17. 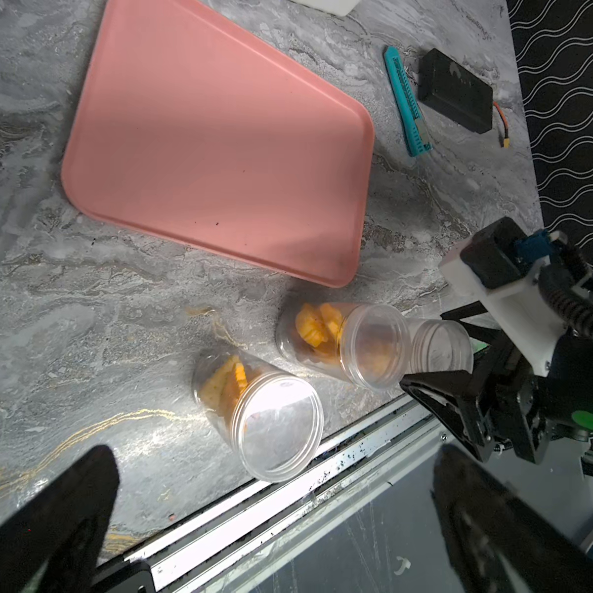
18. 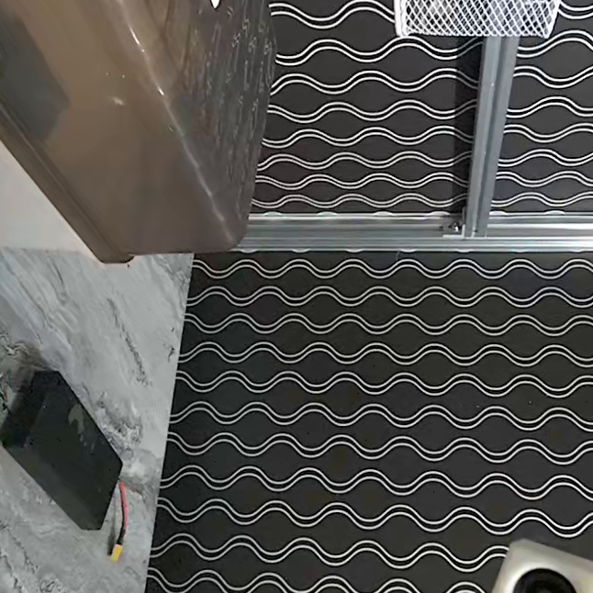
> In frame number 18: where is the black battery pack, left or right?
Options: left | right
left
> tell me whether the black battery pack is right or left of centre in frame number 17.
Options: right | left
right
